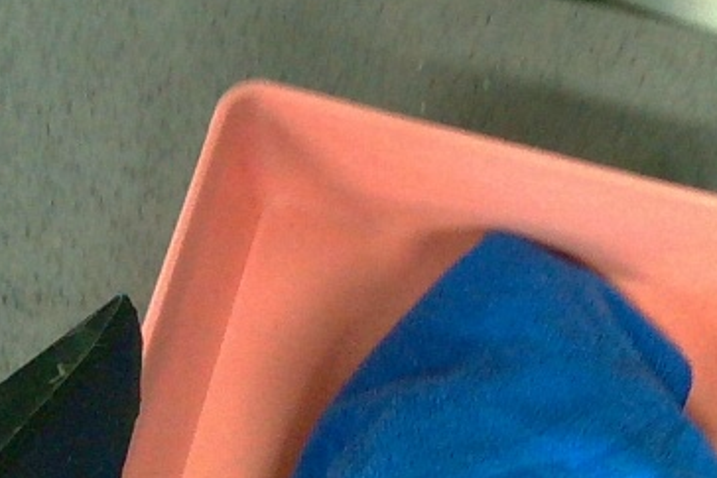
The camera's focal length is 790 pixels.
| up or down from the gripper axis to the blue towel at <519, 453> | down |
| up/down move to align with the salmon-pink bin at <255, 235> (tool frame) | 140 mm down |
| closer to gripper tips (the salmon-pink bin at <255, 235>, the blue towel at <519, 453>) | the blue towel |
